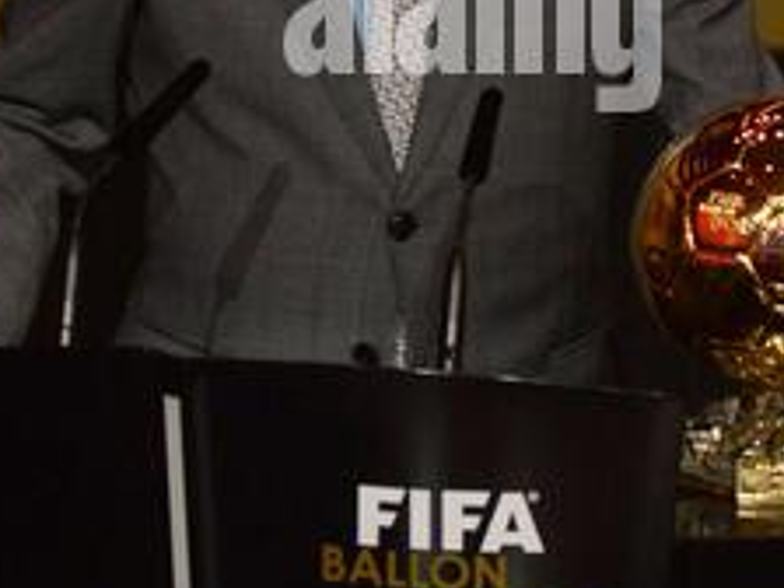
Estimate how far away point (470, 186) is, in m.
6.51
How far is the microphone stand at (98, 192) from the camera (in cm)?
644.5
